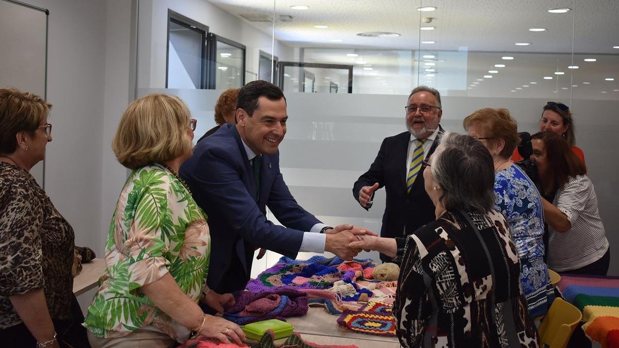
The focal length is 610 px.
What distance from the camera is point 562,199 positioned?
344 cm

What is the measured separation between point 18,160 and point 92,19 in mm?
3234

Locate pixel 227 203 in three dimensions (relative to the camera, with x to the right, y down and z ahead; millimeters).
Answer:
(-307, 110, 2271)

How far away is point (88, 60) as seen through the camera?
504cm

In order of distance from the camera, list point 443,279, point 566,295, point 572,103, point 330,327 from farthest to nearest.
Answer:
point 572,103
point 566,295
point 330,327
point 443,279

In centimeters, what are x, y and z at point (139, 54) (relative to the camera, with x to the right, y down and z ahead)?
(-148, -104, 529)

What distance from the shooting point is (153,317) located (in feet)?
5.84

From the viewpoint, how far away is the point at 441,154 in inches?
71.4

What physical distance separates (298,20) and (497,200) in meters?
3.01

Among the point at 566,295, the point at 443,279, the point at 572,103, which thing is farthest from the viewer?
the point at 572,103

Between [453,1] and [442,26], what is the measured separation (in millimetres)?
208

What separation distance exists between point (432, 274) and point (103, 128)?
429 cm

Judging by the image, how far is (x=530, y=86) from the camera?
15.3ft

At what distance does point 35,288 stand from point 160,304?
53cm

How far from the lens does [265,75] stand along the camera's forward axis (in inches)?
200

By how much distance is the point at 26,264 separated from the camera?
1.94m

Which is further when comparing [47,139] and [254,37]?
[254,37]

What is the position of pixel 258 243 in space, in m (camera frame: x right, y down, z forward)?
(-0.19, 0.26, 2.28)

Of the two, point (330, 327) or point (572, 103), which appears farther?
point (572, 103)

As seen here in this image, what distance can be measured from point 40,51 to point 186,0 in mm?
1332

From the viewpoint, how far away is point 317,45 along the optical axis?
4957 mm

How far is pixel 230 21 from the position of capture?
16.7 ft

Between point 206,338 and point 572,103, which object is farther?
point 572,103
